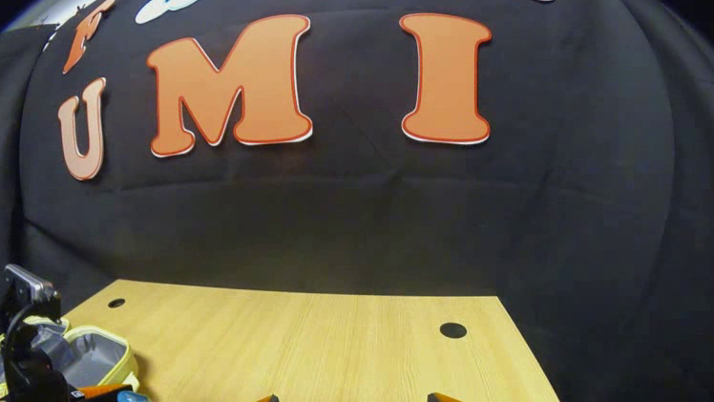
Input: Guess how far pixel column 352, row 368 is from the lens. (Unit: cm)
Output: 41.1
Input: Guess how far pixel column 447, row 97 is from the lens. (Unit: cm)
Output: 49.8
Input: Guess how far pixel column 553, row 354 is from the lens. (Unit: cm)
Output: 58.7
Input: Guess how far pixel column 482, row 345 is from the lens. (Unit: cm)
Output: 45.3
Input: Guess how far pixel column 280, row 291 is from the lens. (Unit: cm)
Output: 66.3
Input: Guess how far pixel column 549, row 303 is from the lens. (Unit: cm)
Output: 60.6
